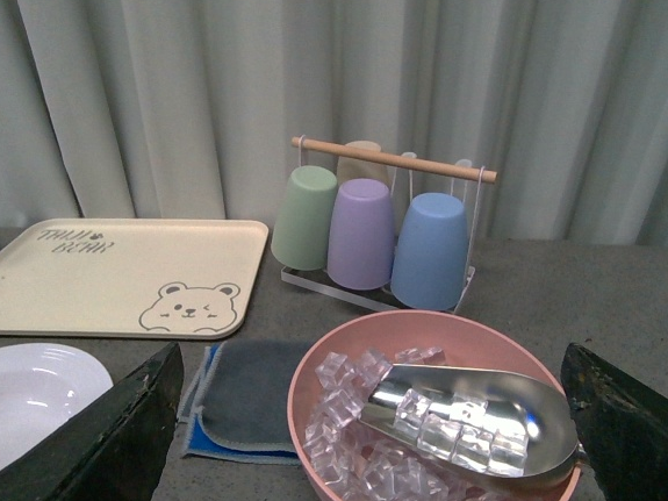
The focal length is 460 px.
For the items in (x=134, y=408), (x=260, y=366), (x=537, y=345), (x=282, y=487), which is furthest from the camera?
(x=537, y=345)

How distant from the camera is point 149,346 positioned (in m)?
0.52

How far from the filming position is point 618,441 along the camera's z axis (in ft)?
0.27

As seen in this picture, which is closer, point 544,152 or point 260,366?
point 260,366

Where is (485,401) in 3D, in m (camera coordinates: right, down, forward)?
(0.108, 0.109, 0.333)

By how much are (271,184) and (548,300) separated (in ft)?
1.38

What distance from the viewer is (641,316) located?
1.859 feet

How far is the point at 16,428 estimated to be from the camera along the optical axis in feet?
1.36

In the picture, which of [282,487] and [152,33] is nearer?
[282,487]

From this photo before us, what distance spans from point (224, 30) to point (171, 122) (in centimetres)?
14.4

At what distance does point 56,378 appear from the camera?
44.4 cm

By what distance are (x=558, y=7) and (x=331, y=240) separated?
1.388 ft

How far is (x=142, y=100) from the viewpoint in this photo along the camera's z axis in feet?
2.04

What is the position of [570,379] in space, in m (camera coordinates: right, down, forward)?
(0.050, 0.027, 0.098)

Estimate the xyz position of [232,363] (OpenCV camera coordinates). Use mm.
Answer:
(-103, 115, 470)

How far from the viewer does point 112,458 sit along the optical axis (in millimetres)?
72

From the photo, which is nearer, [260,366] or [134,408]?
[134,408]

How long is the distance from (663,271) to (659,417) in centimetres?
71.0

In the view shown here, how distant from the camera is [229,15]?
58.6 centimetres

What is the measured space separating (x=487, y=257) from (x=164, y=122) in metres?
0.50

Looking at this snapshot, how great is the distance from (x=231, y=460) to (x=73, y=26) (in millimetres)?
556

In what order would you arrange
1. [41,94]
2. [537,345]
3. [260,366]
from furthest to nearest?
[41,94]
[537,345]
[260,366]

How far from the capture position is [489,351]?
39.1 cm
